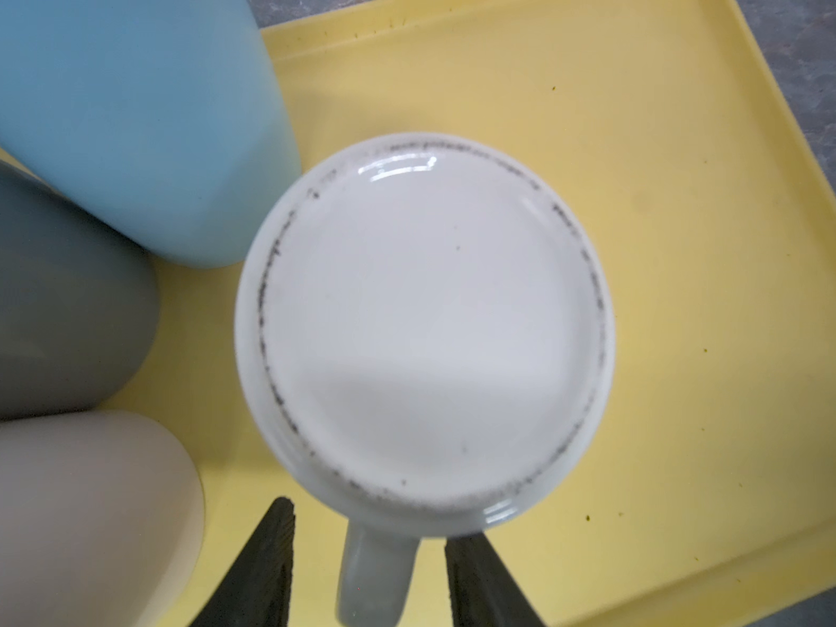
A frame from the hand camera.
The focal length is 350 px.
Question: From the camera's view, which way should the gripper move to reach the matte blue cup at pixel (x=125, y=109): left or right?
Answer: left

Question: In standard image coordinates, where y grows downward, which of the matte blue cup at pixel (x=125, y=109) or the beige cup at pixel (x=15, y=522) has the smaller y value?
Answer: the matte blue cup

